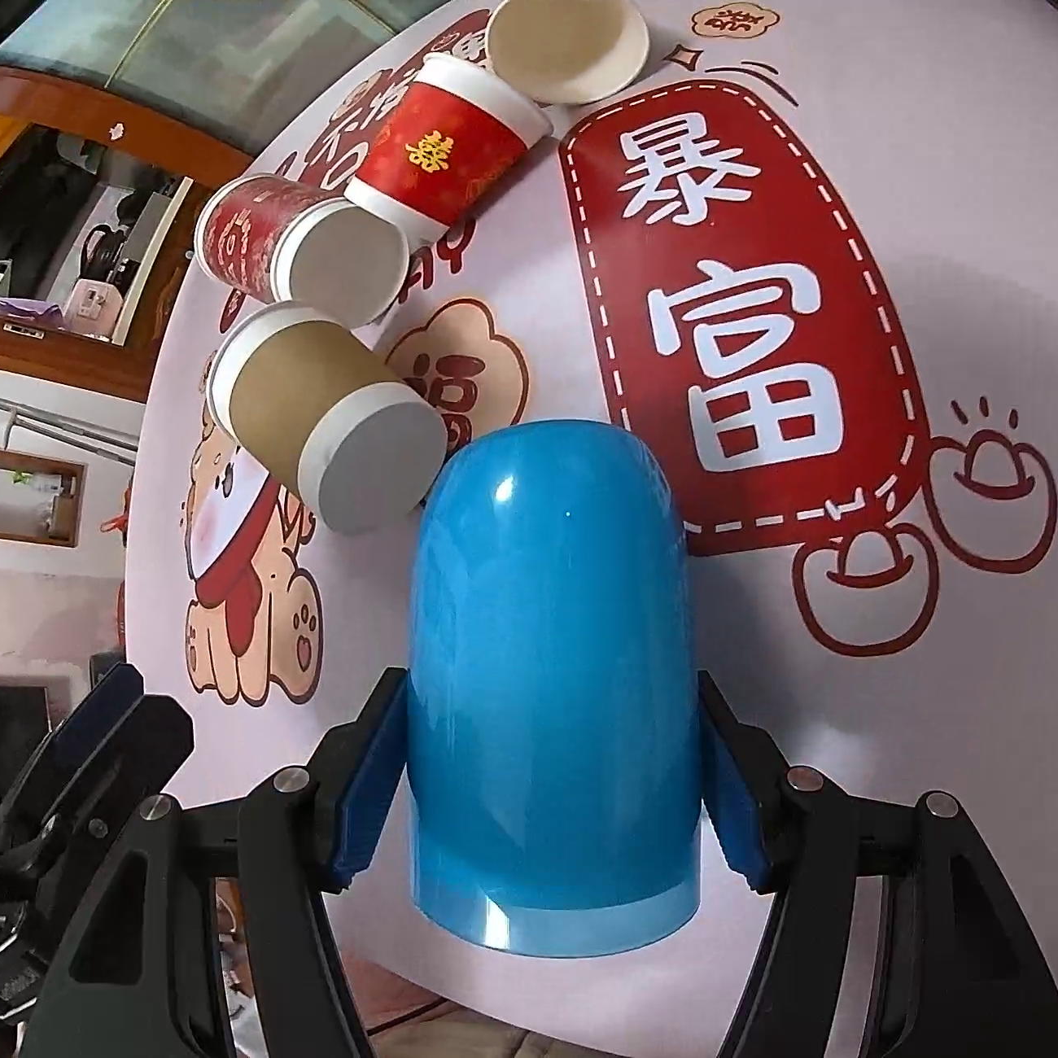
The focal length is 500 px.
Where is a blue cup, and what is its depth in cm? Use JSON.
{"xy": [553, 751], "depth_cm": 8.1}
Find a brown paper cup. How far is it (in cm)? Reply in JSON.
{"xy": [313, 405], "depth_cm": 13.8}
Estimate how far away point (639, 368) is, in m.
0.14
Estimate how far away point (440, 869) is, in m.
0.09
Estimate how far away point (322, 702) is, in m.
0.21
